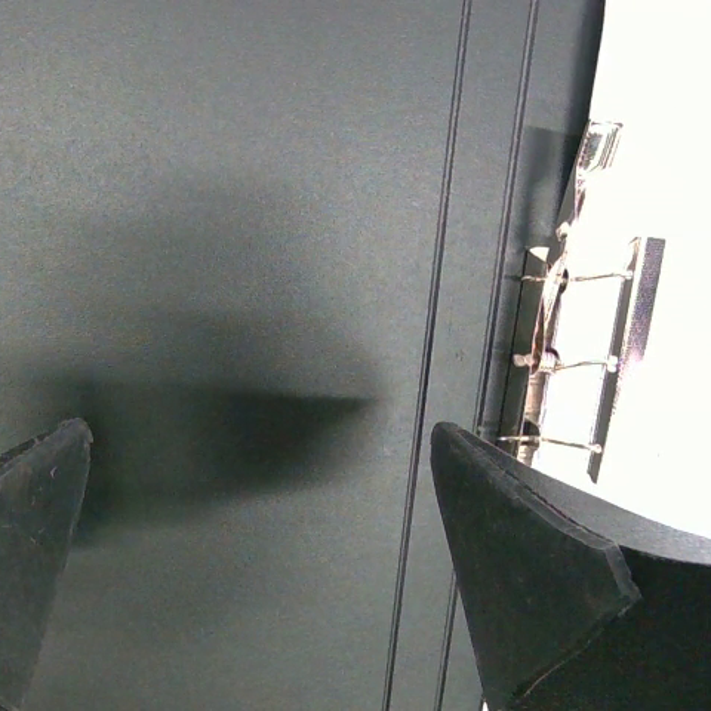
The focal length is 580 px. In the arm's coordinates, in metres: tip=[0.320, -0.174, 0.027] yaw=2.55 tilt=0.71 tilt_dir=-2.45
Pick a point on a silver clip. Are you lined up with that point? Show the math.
Silver clip: pixel (599, 356)
Going straight down, the gripper lands at: (250, 422)
Gap right in the image ≈ 0.097 m
Gap up in the image ≈ 0.017 m
Image right, in the arm's axes = (cos(yaw), sin(yaw)) = (cos(2.55), sin(2.55)) = (-0.830, 0.558)
Image up, in the arm's axes = (-sin(yaw), cos(yaw)) = (-0.558, -0.830)
Move = gap right × image right + gap up × image up = 0.097 × (-0.830, 0.558) + 0.017 × (-0.558, -0.830) = (-0.090, 0.040) m
Target = tip + move = (0.320, -0.174) + (-0.090, 0.040) = (0.230, -0.134) m
Length of the move = √((-0.090)² + 0.040²) = 0.098 m
Lined up (within 0.02 m)? 0.098 ≥ 0.02, so no
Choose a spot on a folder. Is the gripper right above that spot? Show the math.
Folder: pixel (680, 296)
Going straight down, the gripper lands at: (250, 422)
Gap right in the image ≈ 0.137 m
Gap up in the image ≈ 0.032 m
Image right, in the arm's axes = (cos(yaw), sin(yaw)) = (cos(2.55), sin(2.55)) = (-0.830, 0.558)
Image up, in the arm's axes = (-sin(yaw), cos(yaw)) = (-0.558, -0.830)
Move = gap right × image right + gap up × image up = 0.137 × (-0.830, 0.558) + 0.032 × (-0.558, -0.830) = (-0.132, 0.050) m
Target = tip + move = (0.320, -0.174) + (-0.132, 0.050) = (0.188, -0.124) m
Length of the move = √((-0.132)² + 0.050²) = 0.141 m
Lined up (within 0.02 m)? 0.141 ≥ 0.02, so no
